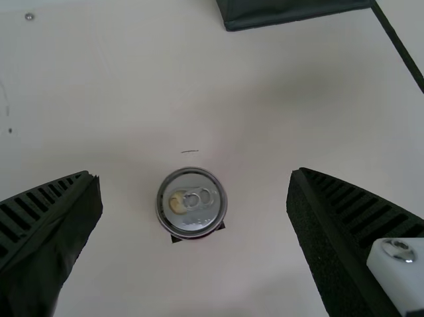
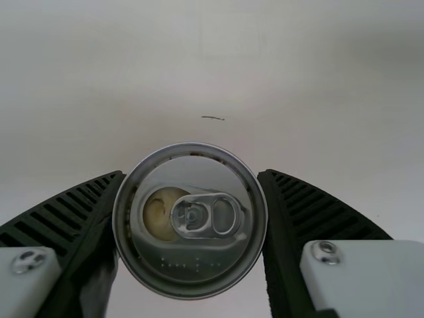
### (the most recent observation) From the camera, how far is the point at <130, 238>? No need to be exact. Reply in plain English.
I'd say 10 cm.

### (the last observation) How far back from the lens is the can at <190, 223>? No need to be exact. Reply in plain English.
Roughly 10 cm.

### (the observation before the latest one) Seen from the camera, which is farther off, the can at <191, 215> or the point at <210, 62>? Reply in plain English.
My answer is the point at <210, 62>.

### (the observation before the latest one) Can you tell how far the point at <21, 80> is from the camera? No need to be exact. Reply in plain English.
I'd say 39 cm.

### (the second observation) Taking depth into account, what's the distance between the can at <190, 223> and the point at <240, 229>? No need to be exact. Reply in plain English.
The distance is about 2 cm.

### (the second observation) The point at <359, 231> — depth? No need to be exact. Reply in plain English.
Close to 8 cm.

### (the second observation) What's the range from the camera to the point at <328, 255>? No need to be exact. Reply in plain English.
That's 7 cm.

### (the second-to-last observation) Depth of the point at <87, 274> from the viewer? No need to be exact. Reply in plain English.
Roughly 31 cm.

